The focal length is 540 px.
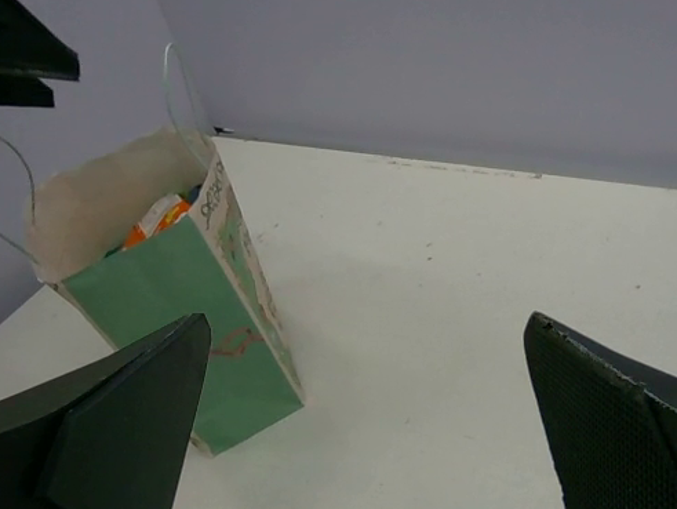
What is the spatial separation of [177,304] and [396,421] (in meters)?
0.249

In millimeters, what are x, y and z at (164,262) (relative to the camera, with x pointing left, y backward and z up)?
(133, -424, -6)

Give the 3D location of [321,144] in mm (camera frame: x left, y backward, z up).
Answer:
(30, -1011, 205)

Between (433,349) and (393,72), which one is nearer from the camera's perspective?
(433,349)

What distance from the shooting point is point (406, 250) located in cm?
72.0

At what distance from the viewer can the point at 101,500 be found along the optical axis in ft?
0.304

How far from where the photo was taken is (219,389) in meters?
0.520

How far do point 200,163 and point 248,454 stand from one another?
0.306 meters

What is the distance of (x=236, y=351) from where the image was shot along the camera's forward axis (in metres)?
0.503

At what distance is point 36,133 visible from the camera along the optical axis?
861mm

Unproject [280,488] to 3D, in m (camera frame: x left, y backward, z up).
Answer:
(0.056, -0.526, -0.226)

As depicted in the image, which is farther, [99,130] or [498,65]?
[99,130]

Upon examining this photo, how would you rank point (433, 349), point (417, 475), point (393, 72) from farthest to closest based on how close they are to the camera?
point (393, 72) > point (433, 349) > point (417, 475)

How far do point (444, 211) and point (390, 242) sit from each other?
91mm

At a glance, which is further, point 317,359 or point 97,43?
point 97,43

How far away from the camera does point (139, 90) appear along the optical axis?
3.279 feet

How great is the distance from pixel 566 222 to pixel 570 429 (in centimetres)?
62.4

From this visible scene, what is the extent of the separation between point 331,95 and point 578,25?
16.49 inches

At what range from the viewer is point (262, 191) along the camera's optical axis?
912 millimetres

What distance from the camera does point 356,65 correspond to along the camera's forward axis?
860mm

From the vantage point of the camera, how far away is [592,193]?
0.709m

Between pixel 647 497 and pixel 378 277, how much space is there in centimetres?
61.6

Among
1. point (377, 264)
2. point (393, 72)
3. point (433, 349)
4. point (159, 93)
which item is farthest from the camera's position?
point (159, 93)
